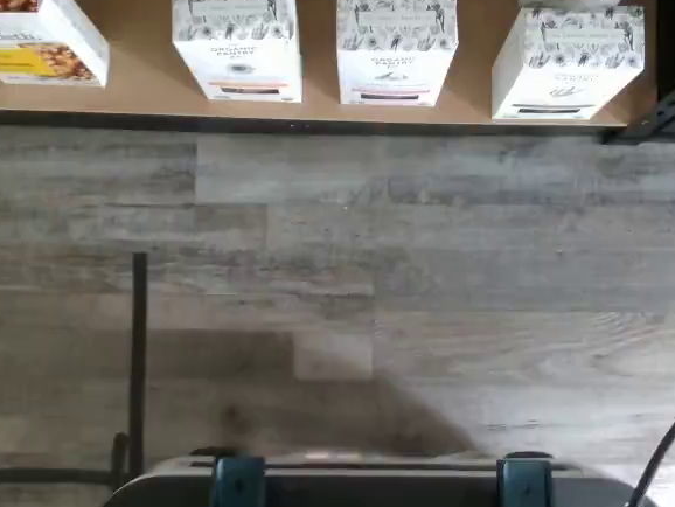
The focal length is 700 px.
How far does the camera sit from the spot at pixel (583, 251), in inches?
37.1 inches.
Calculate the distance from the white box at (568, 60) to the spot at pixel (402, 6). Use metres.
0.173 metres.
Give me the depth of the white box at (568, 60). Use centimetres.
70.9 centimetres.
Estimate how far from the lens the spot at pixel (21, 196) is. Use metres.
0.967 metres.
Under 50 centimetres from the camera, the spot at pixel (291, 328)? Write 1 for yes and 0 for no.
0
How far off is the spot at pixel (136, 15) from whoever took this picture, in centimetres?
91.7 centimetres.
